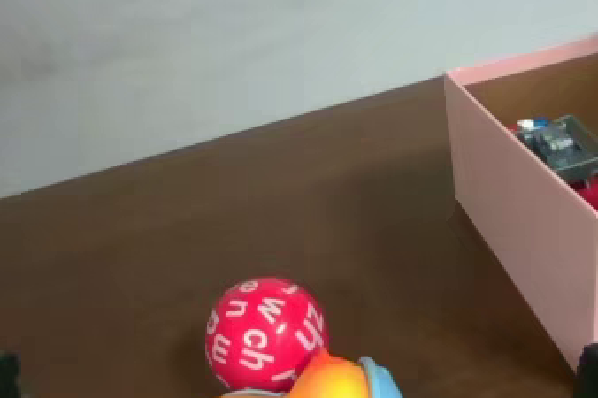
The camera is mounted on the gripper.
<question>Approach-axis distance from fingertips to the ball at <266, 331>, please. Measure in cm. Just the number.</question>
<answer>15.3</answer>
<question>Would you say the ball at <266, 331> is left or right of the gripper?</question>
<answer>left</answer>
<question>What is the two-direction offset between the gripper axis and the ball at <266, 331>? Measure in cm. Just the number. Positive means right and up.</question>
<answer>[-2.0, -12.5]</answer>
